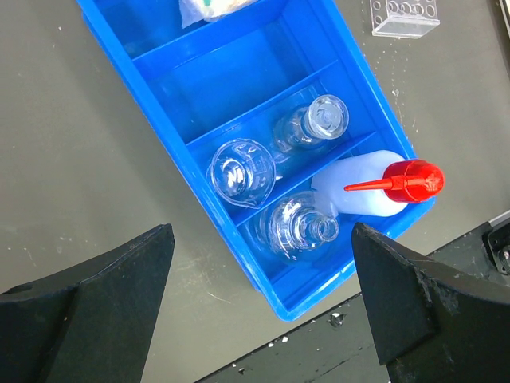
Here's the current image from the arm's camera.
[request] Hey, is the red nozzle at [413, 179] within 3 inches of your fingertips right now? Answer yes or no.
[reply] no
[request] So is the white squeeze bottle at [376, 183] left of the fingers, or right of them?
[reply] right
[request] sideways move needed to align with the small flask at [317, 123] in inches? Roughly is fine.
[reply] right by 2 inches
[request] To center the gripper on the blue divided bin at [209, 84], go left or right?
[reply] left
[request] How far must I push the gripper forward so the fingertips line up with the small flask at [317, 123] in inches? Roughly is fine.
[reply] 5 inches
